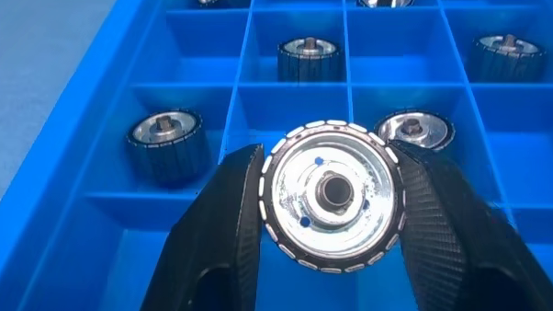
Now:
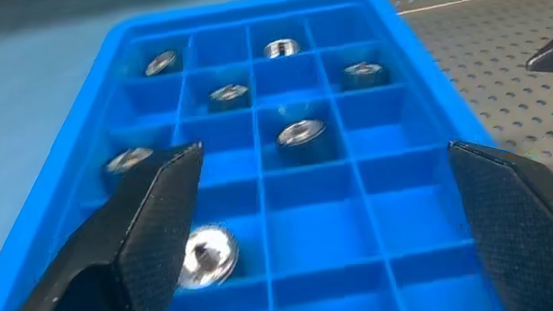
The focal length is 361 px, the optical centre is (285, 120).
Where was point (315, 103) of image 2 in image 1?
[439, 90]
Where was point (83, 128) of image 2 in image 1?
[105, 78]
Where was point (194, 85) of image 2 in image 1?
[262, 29]
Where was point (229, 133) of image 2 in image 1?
[305, 111]
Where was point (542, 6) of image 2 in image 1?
out of view
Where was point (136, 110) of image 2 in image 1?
[180, 52]
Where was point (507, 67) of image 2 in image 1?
out of view
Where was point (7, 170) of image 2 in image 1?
[16, 104]
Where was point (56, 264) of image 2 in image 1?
on the gripper
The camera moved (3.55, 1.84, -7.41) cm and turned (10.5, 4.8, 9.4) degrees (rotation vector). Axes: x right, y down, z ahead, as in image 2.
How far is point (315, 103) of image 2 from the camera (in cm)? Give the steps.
Match in image 1: (439, 90)
Lens distortion: small
Corrected for the turn = (439, 90) rotated by (-10.5, -4.8, -9.4) degrees = (403, 134)
Parallax in x = 403 - 315 = 88 px
Pixels from centre = 403 - 285 = 118 px
Depth = (focal length * move right - pixels from centre * move ahead) / parallax = (361 * 3.55 - 118 * (-7.41)) / 88 = (1281.55 - (-874.38)) / 88 = 2155.93 / 88 = 24.5 cm
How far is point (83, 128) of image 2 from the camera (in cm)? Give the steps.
Match in image 1: (105, 78)
Lens distortion: small
Corrected for the turn = (105, 78) rotated by (-10.5, -4.8, -9.4) degrees = (66, 178)
Parallax in y = 178 - 128 = 50 px
Pixels from centre = 178 - 120 = 58 px
Depth = (focal length * move down - pixels from centre * move ahead) / parallax = (361 * 1.84 - 58 * (-7.41)) / 50 = (664.24 - (-429.78)) / 50 = 1094.02 / 50 = 21.9 cm
